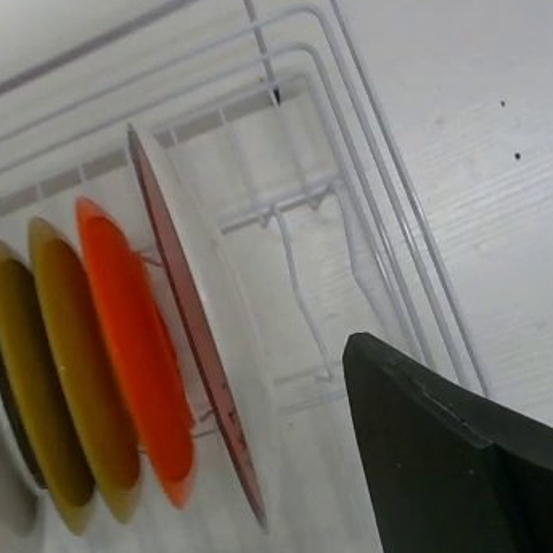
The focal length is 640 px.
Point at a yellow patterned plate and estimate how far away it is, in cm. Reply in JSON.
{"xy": [23, 343], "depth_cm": 24.1}
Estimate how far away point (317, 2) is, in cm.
36.1
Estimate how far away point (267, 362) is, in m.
0.36
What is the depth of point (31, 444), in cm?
23.6
